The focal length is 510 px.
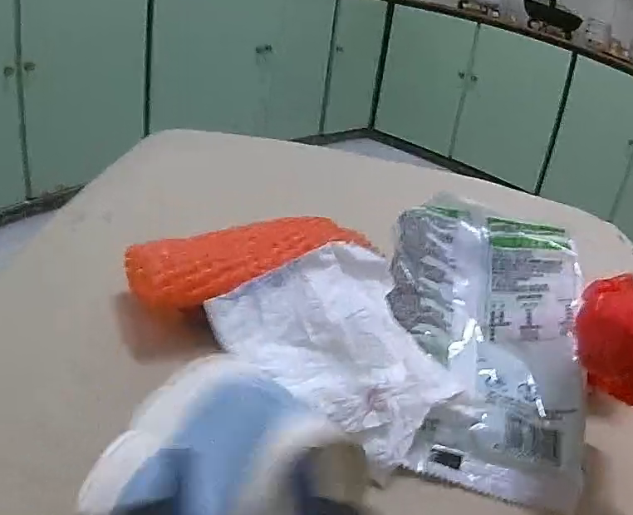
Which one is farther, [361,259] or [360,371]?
[361,259]

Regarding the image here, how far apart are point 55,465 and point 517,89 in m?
2.281

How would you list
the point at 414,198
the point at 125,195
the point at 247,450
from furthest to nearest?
1. the point at 414,198
2. the point at 125,195
3. the point at 247,450

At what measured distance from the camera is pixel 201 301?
0.758 ft

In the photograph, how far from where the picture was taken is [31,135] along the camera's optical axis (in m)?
1.255

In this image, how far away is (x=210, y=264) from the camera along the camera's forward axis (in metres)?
0.243

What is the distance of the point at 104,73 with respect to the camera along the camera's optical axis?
4.468 ft

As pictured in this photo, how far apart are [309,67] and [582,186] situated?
4.118 ft

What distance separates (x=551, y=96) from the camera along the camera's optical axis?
6.411 feet

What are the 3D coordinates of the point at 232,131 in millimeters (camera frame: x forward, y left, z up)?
(1867, 306, 482)

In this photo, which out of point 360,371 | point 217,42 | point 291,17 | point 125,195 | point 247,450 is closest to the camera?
point 247,450

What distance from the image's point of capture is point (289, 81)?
78.33 inches

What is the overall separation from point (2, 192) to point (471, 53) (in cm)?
196.9

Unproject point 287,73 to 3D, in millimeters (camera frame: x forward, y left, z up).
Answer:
(1951, 99, 739)

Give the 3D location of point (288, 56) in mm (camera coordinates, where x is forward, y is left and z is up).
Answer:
(1925, 89, 803)

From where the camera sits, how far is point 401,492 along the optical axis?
0.187 meters

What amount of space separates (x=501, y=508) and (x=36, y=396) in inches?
8.25

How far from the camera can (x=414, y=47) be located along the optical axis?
7.526ft

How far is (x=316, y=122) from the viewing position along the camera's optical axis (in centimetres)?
222.7

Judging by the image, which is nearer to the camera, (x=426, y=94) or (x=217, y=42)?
(x=217, y=42)

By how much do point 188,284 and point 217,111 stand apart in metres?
1.651

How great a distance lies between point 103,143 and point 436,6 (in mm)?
1646

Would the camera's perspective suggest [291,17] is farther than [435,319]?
Yes
